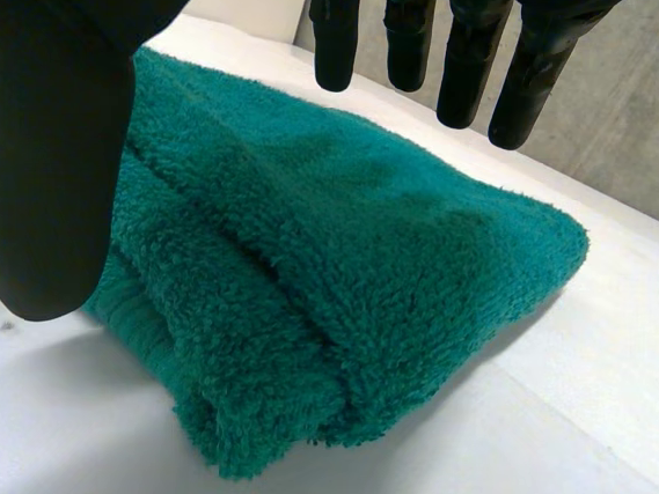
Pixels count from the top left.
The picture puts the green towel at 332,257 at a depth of 110 millimetres.
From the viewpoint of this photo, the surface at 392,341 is 103 millimetres away.
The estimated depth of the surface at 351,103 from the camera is 542 millimetres.
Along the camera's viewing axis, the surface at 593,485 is 140 millimetres out.
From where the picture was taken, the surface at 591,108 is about 613 millimetres away.
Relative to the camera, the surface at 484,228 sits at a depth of 166 millimetres.
